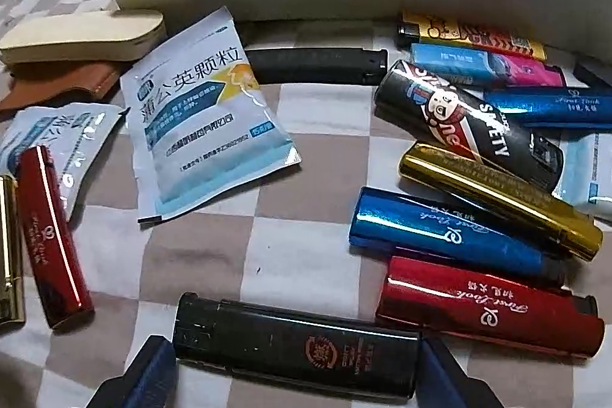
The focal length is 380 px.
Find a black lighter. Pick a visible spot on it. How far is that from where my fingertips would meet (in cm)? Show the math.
Where the fingertips would meet: at (299, 346), depth ≈ 12.9 cm
Black lighter: at (299, 349), depth ≈ 10.8 cm
Ahead = object depth - fingertip depth = 10.8 - 12.9 = -2.1 cm
Right of the fingertips ≈ 0.0 cm
Down from the fingertips ≈ -0.5 cm
Straight-line distance = √(ahead² + right² + down²) = √((-2.1)² + 0.0² + (-0.5)²) = 2.2 cm
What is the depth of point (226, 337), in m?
0.113
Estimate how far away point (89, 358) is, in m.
0.123
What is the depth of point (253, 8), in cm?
17.2
